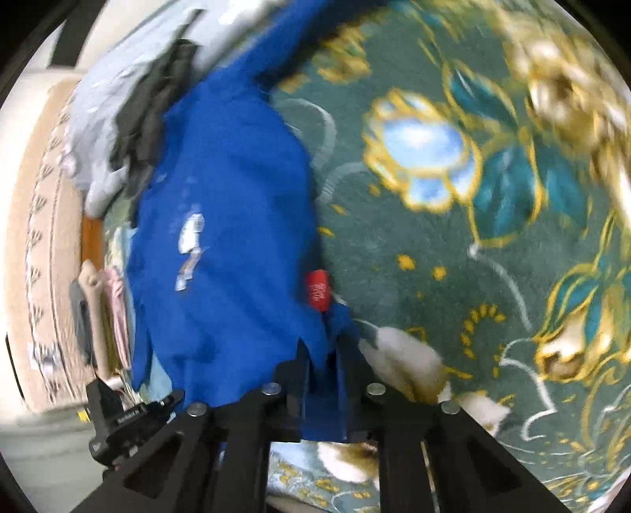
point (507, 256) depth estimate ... 103 mm.
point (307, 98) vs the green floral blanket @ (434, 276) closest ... The green floral blanket @ (434, 276).
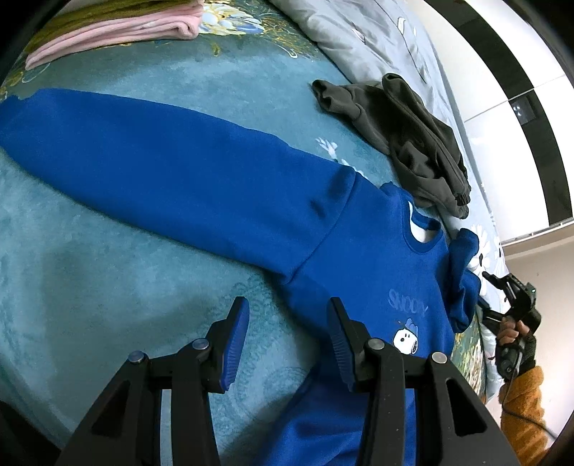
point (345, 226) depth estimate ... 202 mm.
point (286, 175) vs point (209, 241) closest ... Point (209, 241).
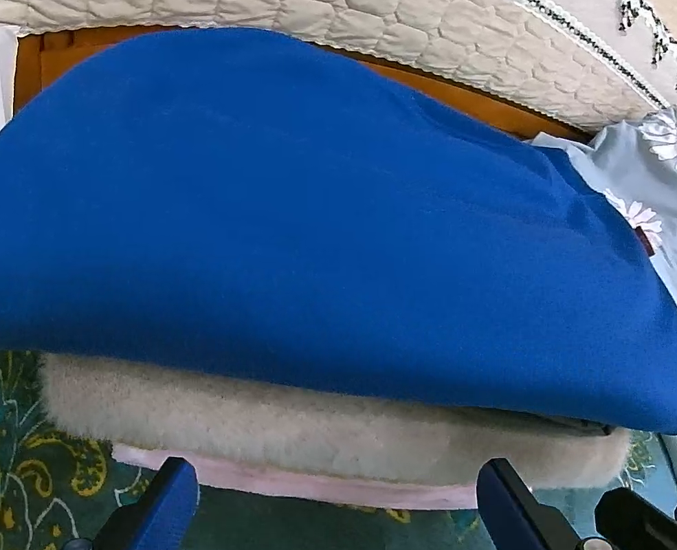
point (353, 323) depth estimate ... 111 mm.
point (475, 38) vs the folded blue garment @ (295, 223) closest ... The folded blue garment @ (295, 223).
